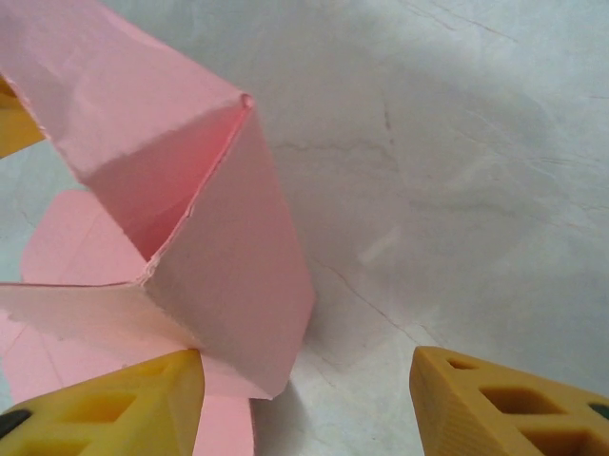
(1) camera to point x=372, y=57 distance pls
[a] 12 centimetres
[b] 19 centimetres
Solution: b
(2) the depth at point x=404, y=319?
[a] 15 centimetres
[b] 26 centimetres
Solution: a
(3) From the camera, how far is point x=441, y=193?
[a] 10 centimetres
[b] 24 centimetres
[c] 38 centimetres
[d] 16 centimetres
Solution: d
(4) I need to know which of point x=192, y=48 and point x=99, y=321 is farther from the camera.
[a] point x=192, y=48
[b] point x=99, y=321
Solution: a
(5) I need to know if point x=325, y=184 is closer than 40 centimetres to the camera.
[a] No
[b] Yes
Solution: b
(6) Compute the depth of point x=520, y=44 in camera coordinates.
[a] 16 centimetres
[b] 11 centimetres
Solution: a
